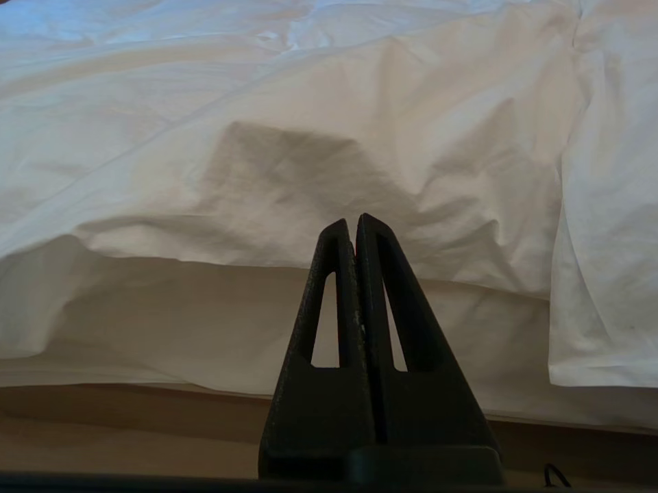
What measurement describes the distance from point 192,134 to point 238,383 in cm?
30.0

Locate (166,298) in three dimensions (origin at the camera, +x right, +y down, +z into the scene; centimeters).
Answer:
(-15.2, 4.8, 41.0)

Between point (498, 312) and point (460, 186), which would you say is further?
point (498, 312)

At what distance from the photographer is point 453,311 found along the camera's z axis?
379mm

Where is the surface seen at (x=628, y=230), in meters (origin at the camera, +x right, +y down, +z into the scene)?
(0.196, -0.011, 0.298)

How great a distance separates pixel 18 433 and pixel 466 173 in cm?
81.6

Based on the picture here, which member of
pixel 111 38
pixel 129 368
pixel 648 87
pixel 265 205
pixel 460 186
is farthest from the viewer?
pixel 111 38

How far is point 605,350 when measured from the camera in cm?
31.5

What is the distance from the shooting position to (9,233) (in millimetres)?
258

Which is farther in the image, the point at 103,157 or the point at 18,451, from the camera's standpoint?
the point at 18,451

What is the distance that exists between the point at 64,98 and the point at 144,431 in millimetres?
527

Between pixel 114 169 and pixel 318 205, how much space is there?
0.417 ft

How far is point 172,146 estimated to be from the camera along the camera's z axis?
261 millimetres

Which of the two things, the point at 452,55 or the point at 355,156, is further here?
the point at 452,55

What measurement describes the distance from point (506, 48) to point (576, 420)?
347 millimetres

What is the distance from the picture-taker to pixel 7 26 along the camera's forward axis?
2.152ft

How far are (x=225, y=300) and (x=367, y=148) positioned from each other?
0.21 m

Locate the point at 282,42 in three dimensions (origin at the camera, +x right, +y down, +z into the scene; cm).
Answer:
(-7.1, -30.5, 66.3)

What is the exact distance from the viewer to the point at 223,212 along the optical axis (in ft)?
0.86

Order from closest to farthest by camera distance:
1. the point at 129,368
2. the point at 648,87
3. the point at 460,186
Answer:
the point at 460,186
the point at 648,87
the point at 129,368

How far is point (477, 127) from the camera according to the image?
0.32 m

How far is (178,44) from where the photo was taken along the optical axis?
59.8 centimetres

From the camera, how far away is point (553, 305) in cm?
33.2
